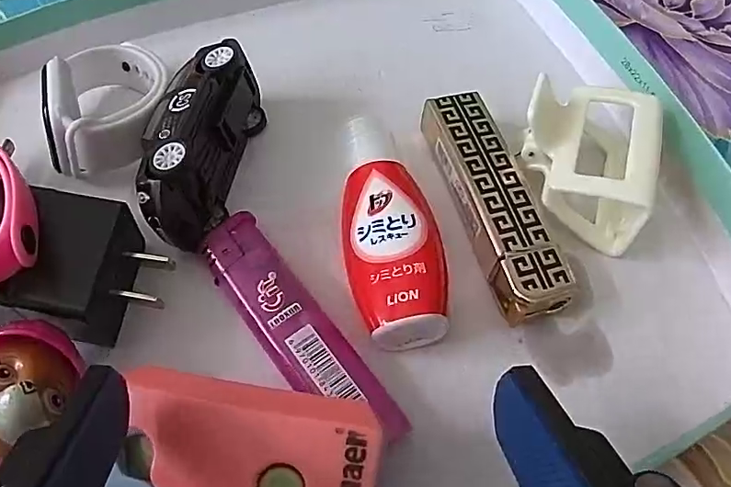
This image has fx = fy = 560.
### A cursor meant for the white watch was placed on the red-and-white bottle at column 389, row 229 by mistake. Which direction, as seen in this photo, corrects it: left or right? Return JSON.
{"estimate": "left"}

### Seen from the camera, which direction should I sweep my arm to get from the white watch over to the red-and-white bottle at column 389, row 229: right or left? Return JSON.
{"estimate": "right"}

